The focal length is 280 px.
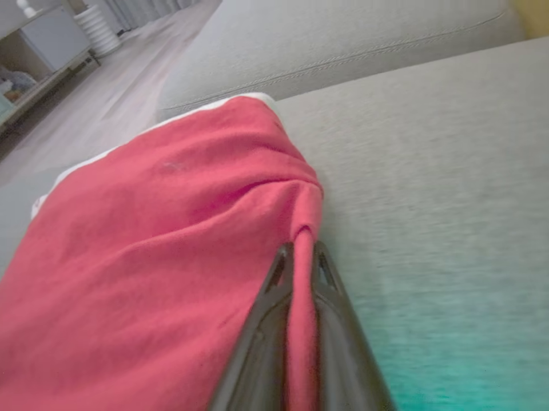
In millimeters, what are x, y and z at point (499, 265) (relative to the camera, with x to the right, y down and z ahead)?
(83, 22, 95)

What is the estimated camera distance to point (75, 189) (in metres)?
0.130

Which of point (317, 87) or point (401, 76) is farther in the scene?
point (317, 87)

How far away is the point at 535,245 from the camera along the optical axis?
0.312ft

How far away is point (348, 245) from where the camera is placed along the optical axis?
122 millimetres

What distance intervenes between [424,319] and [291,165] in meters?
0.074

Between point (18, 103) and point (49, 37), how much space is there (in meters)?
0.613

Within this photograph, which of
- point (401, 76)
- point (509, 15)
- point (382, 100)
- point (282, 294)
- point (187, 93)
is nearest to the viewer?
point (282, 294)

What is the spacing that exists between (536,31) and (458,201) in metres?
0.403

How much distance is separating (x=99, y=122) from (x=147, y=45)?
1.253 meters

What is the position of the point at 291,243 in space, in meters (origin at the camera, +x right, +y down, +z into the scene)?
(0.006, 0.013, 0.092)

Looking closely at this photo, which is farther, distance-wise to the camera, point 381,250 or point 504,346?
point 381,250

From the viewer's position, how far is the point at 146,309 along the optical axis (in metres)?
0.090

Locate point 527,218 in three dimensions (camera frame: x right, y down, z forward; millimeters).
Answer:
(102, 5, 103)

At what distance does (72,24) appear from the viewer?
2428 mm

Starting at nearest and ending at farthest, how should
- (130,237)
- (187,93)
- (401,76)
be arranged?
(130,237) → (401,76) → (187,93)

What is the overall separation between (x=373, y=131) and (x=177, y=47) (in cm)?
233.0

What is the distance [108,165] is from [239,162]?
0.207 ft

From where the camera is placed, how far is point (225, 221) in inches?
3.80

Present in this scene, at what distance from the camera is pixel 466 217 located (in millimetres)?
112

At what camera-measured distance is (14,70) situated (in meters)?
2.247

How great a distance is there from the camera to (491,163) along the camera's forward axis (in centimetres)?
12.7

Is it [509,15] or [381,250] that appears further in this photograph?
[509,15]
